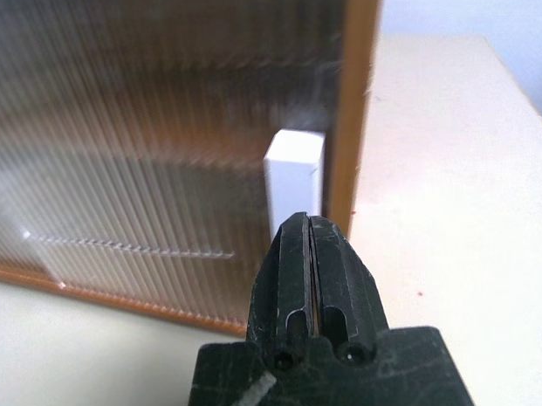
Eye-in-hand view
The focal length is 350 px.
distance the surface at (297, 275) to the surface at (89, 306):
19.9 cm
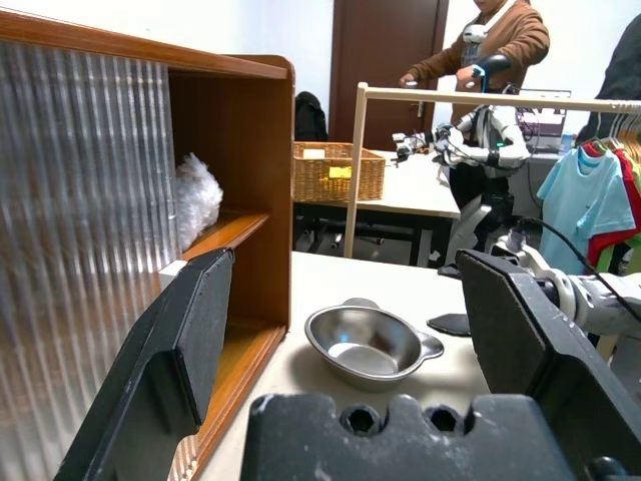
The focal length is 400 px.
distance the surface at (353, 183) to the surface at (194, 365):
106.8 cm
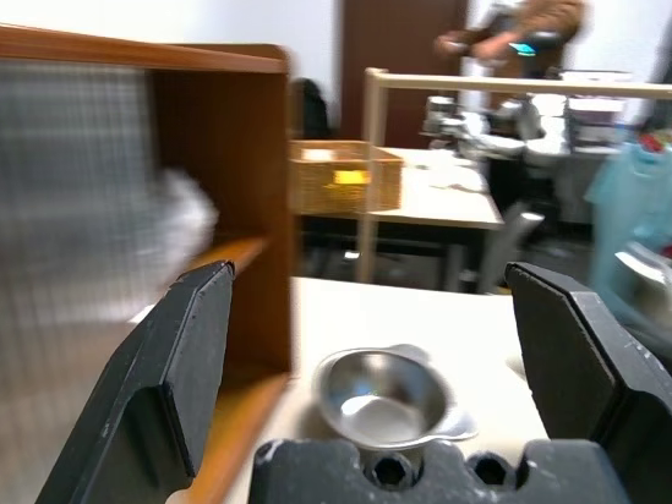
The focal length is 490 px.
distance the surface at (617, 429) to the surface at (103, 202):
21.8 cm
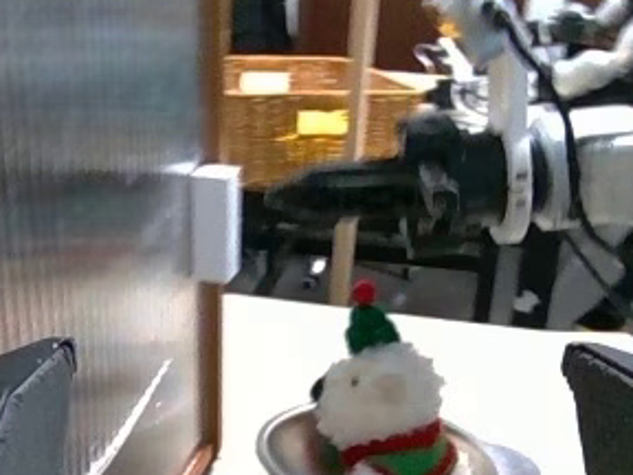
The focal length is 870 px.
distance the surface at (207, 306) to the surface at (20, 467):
41.1 cm
